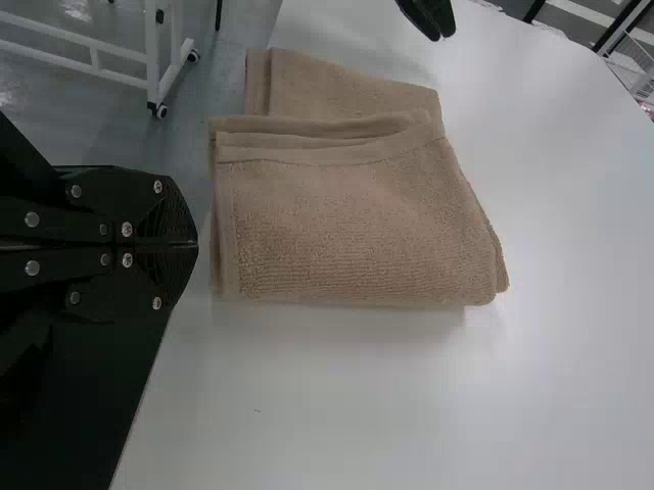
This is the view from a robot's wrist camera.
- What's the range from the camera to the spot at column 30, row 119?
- The camera is 128.4 centimeters from the spot at column 30, row 119.
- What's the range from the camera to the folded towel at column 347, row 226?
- The camera is 24.0 centimeters from the folded towel at column 347, row 226.
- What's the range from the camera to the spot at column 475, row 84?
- The camera is 52.3 centimeters from the spot at column 475, row 84.
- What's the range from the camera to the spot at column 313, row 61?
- The camera is 35.6 centimeters from the spot at column 313, row 61.
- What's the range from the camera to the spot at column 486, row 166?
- The camera is 40.4 centimeters from the spot at column 486, row 166.
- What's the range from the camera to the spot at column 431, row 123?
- The camera is 32.4 centimeters from the spot at column 431, row 123.
